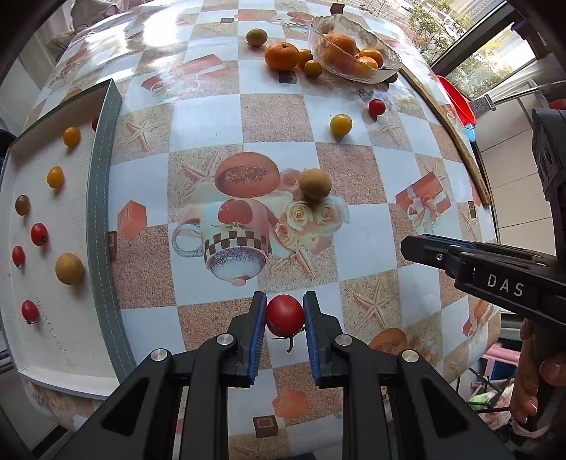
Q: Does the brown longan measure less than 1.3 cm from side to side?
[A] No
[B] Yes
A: [A] No
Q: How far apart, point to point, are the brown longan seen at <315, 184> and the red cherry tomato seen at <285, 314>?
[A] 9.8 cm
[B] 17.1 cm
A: [A] 9.8 cm
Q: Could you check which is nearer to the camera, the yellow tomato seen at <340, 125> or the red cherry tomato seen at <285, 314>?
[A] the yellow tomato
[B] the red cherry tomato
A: [B] the red cherry tomato
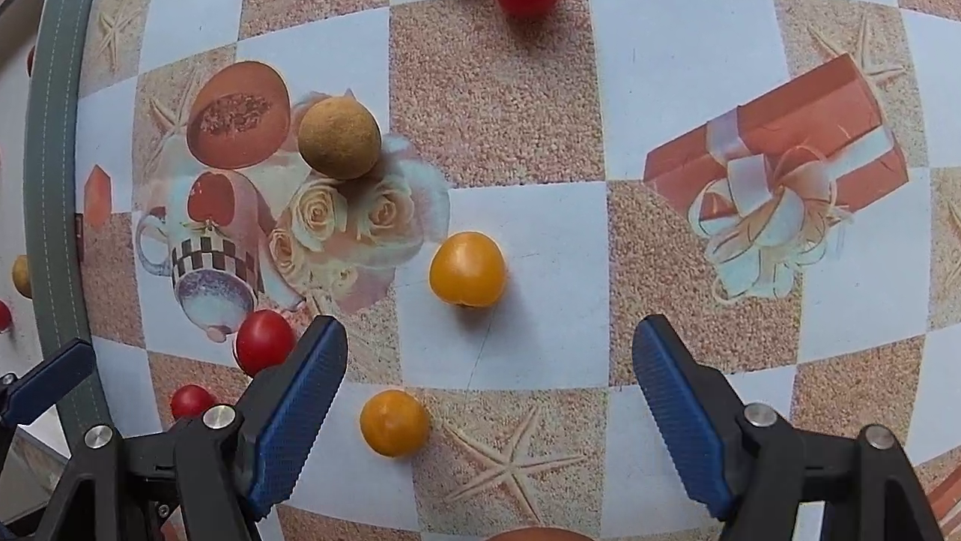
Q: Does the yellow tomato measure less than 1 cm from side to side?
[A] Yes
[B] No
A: [B] No
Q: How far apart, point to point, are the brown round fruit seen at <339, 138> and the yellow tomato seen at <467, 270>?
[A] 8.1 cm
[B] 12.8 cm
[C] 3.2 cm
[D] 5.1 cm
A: [D] 5.1 cm
